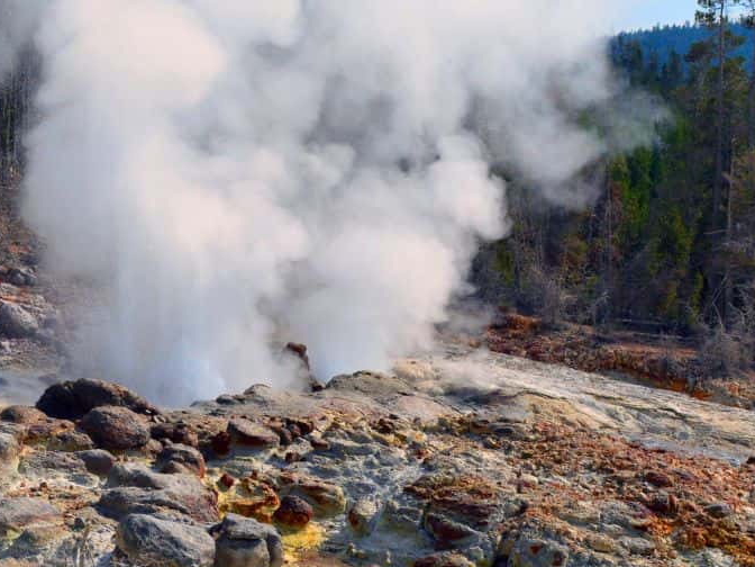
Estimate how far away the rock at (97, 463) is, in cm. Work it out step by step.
Endpoints: (78, 457), (115, 457)
Actual size ~ 35.5 cm
Apparent size = 115 - 78 = 37 px
Focal length ~ 1020 px
Depth = focal length * actual size / apparent size = 1020 * 35.5 / 37 = 978.6 cm
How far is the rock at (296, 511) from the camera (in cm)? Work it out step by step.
Endpoints: (273, 514), (314, 514)
Actual size ~ 38.0 cm
Apparent size = 314 - 273 = 41 px
Depth = focal length * actual size / apparent size = 1020 * 38.0 / 41 = 945.4 cm
